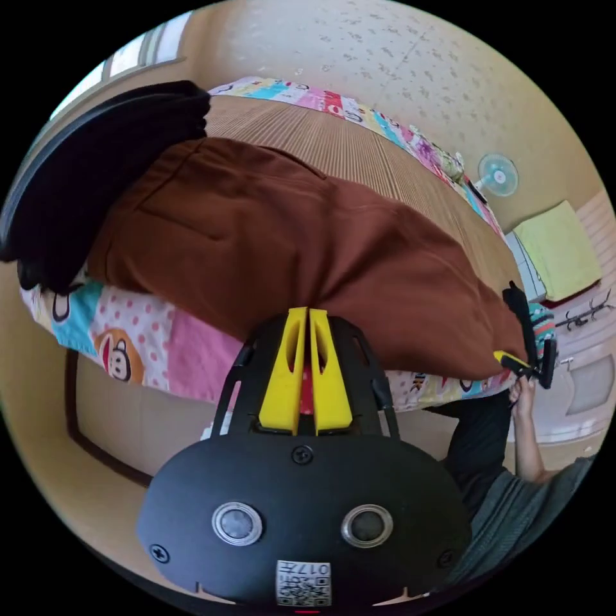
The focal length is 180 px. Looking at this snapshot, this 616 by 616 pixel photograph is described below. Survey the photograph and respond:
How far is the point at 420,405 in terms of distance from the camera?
0.736 feet

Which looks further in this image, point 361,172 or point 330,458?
point 361,172

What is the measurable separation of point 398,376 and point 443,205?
1.976 ft

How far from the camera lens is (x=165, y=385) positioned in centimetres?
12.5

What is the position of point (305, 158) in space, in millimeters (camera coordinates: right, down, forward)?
(-11, -285, 260)

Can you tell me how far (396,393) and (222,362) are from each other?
0.205m

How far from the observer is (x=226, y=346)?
0.459ft

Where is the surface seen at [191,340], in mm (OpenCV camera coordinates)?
(-102, 22, 134)

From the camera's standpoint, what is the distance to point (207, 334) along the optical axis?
137 millimetres

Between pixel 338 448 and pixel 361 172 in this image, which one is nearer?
pixel 338 448

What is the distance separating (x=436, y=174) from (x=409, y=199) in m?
0.569

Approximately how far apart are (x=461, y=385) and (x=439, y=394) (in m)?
0.066

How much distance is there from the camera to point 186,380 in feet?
0.431

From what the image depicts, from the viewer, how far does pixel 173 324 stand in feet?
0.428

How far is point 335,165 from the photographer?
282 millimetres

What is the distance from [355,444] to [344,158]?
462 millimetres

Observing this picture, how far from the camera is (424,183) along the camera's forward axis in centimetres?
43.2

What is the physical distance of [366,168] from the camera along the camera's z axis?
0.314 meters

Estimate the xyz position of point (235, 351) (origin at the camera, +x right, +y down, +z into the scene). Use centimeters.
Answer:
(-6.2, 3.1, 14.0)

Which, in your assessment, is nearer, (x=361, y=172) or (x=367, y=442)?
(x=367, y=442)

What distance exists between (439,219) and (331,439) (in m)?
0.569
